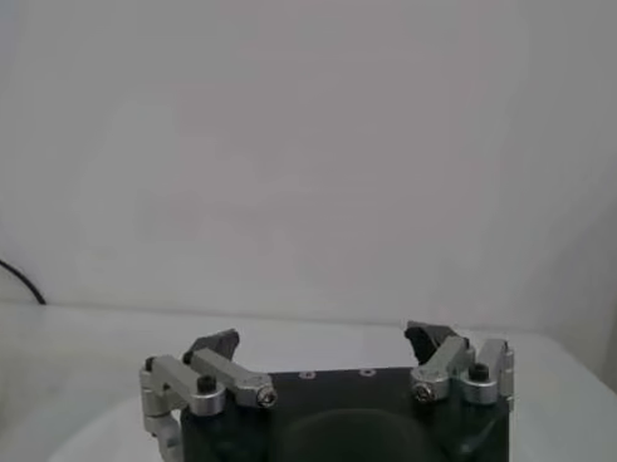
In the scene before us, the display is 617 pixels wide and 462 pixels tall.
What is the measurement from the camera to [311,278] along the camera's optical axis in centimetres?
56.4

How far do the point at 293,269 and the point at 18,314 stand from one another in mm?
398

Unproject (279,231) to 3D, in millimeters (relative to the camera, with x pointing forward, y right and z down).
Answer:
(556, -39, 1)

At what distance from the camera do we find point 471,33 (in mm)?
481

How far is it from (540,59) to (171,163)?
469 mm

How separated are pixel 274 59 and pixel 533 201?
362mm

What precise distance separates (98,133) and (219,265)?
244 millimetres

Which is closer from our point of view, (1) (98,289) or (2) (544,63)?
(2) (544,63)

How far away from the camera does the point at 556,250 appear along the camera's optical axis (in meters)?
0.516

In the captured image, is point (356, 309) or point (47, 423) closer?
point (47, 423)

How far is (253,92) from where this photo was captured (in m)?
0.525

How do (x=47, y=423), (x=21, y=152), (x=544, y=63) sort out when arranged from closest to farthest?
(x=47, y=423), (x=544, y=63), (x=21, y=152)

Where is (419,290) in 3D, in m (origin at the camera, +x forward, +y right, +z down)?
(0.549, 0.146, 0.079)

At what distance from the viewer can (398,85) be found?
19.75 inches

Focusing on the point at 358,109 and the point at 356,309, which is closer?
the point at 358,109

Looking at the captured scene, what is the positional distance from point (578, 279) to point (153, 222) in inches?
22.14

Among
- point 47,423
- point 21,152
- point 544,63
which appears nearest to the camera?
point 47,423

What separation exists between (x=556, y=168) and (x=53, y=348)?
2.077 feet

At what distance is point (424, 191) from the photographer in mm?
523

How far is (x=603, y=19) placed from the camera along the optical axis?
463mm

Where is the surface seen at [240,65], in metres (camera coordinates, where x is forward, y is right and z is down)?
(0.521, -0.085, -0.207)

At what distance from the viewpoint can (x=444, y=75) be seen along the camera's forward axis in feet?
1.618

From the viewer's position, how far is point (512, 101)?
0.489 meters
